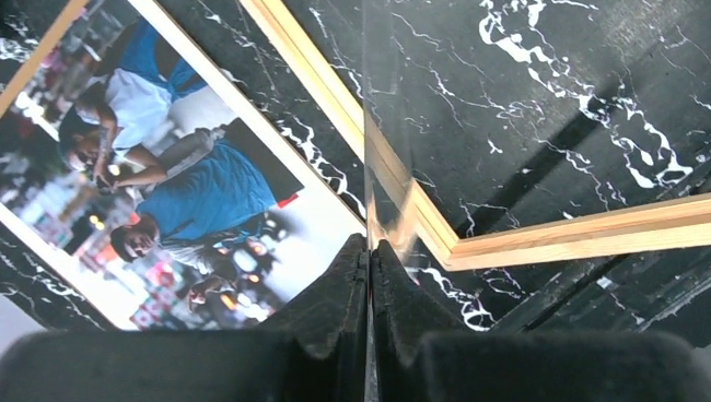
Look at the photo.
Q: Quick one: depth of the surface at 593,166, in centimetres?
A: About 39.6 centimetres.
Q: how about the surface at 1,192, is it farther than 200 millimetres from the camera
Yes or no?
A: yes
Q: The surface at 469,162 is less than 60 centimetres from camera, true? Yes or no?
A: yes
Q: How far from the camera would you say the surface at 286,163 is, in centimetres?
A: 44.0 centimetres from the camera.
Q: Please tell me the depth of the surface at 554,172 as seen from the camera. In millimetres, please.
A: Estimated at 403 millimetres.
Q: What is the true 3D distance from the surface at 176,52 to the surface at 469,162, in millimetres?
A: 278 millimetres
